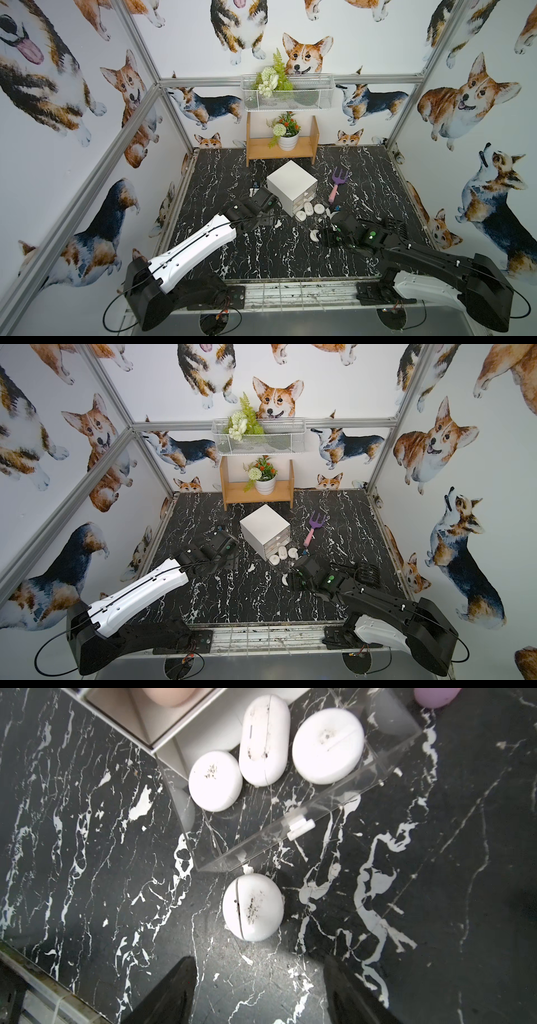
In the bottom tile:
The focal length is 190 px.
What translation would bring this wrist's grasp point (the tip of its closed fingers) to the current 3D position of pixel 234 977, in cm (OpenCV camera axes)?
(-2.3, 4.6, 6.7)

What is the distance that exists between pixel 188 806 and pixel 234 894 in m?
0.093

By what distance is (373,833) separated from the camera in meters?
0.141

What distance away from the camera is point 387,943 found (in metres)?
0.132

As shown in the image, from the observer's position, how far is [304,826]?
0.433 feet

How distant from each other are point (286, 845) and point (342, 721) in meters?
0.091

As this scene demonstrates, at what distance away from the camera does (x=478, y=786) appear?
4.91 inches

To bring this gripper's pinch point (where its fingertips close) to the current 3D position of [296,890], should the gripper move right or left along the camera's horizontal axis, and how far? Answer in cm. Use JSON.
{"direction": "right", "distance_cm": 2.9}

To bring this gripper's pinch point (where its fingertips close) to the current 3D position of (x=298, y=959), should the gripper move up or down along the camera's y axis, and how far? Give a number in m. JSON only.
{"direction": "down", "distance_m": 0.024}

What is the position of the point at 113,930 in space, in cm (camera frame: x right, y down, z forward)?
(-16.2, 7.5, 20.8)

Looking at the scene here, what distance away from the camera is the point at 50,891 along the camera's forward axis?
0.806ft

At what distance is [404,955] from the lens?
0.421 feet

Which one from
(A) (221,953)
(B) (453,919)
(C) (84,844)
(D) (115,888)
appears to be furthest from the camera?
(C) (84,844)

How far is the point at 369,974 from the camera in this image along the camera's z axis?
13.3cm

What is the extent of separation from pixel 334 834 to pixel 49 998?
1.199ft

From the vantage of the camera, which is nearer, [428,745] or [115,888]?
[428,745]

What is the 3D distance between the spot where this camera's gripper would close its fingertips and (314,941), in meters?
0.066

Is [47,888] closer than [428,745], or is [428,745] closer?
[428,745]

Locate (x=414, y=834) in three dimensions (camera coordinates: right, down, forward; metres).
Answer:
(0.110, -0.016, 0.133)

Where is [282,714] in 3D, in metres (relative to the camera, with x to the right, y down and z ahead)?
(0.017, -0.103, 0.145)

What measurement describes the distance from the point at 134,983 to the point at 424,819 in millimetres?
291

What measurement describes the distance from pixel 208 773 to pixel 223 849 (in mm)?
62

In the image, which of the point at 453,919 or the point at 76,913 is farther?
the point at 76,913

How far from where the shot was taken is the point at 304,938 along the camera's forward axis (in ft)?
0.488

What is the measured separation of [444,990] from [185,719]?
247 mm

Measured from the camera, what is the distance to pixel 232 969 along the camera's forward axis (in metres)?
0.163

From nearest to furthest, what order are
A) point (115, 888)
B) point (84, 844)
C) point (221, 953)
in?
point (221, 953) < point (115, 888) < point (84, 844)
